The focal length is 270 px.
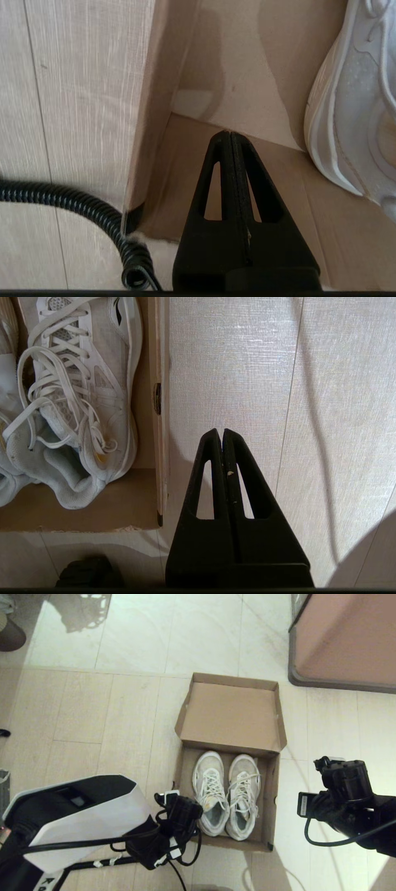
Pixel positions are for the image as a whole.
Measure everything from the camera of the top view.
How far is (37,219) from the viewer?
315 millimetres

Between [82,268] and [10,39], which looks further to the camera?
[82,268]

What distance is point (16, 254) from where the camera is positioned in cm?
35.9

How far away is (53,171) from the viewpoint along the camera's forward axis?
267 millimetres

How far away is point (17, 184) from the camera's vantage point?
0.271 metres

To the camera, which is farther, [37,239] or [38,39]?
[37,239]

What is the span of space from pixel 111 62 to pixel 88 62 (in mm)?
17

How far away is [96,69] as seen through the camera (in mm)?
206

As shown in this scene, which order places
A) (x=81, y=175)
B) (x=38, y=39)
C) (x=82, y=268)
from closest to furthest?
(x=38, y=39) < (x=81, y=175) < (x=82, y=268)

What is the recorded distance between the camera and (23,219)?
316mm

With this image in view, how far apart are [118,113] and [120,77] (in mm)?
31

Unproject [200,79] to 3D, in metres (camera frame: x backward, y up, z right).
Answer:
(-0.208, 0.053, 0.002)

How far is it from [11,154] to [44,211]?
0.083 meters

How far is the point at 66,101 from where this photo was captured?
22.2cm

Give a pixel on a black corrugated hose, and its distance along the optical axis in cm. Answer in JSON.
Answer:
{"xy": [66, 202], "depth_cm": 26.6}

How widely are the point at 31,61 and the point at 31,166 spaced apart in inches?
4.35

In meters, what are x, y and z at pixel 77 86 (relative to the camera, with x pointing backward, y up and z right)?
(-0.214, 0.049, -0.095)

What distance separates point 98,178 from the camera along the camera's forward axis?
0.888ft
